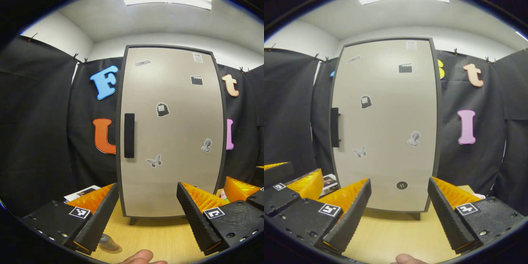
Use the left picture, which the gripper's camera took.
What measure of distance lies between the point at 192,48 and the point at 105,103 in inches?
28.76

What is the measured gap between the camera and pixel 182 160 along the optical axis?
0.338 meters

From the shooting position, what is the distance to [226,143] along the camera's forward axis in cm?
31.4

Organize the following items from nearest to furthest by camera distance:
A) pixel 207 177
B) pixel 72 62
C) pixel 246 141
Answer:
pixel 207 177
pixel 246 141
pixel 72 62

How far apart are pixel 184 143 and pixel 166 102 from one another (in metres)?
0.156

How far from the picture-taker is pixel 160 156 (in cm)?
34.6

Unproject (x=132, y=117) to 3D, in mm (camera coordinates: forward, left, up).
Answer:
(340, -3, 48)

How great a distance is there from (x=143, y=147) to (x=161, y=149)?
0.056 meters

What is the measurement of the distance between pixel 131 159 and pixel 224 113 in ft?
1.199

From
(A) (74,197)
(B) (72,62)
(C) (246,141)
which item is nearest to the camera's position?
(A) (74,197)

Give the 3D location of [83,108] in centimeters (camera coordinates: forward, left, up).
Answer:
(89.8, 40.3, 20.9)

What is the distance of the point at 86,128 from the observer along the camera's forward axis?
88.2 centimetres

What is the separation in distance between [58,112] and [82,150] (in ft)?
1.258

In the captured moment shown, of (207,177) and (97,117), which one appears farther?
(97,117)

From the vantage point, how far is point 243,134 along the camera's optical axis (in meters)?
0.679

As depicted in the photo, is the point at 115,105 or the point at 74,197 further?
the point at 115,105

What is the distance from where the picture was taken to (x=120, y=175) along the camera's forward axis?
36.1 cm

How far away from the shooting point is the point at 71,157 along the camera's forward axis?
2.912 feet

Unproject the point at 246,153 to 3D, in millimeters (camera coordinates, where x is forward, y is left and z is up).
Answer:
(672, -1021, -230)

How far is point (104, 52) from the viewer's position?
0.951 meters

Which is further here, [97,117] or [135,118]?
[97,117]

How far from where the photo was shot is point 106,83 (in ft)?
2.968

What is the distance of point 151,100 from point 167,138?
14.5 centimetres
